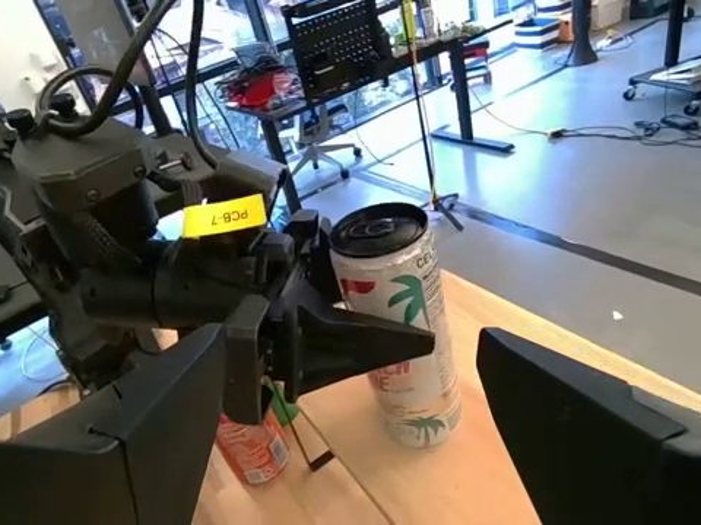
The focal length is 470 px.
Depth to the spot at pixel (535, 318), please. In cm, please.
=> 39.1 centimeters.
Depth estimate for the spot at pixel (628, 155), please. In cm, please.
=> 266.8 centimeters.
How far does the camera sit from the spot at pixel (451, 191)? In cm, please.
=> 282.3 centimeters.
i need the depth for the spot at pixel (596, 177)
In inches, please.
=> 100.9 inches.
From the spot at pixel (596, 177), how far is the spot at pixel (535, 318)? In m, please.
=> 2.500 meters.
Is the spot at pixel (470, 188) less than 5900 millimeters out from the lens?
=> Yep.
